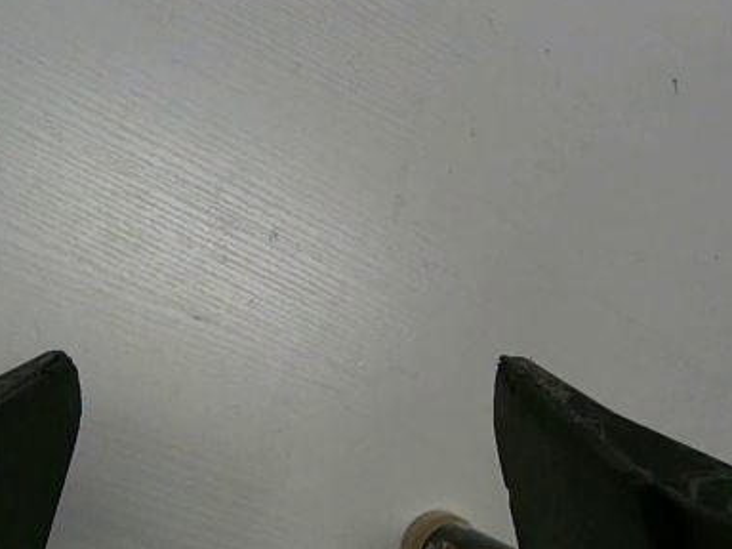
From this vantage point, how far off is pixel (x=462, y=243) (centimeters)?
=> 38.2 cm
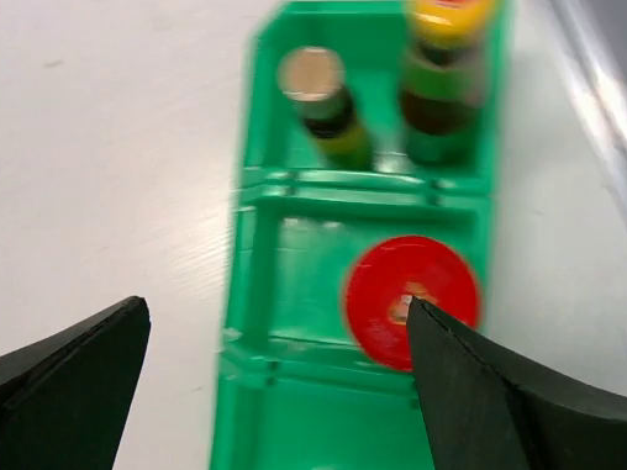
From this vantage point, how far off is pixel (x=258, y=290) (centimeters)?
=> 37.1 cm
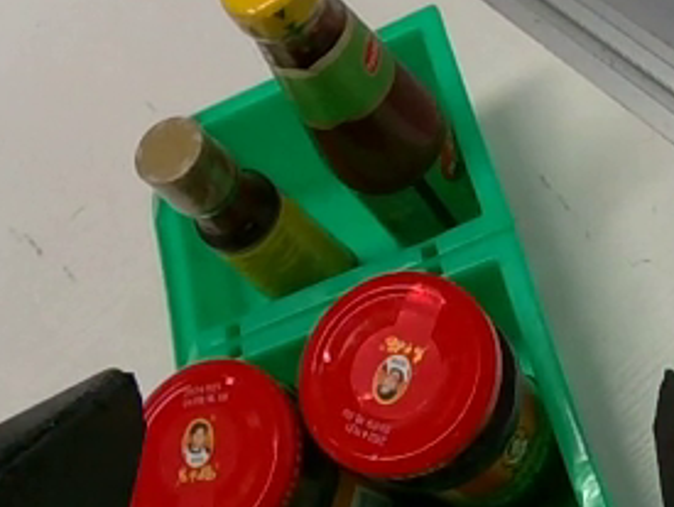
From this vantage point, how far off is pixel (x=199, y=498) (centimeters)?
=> 30.9 cm
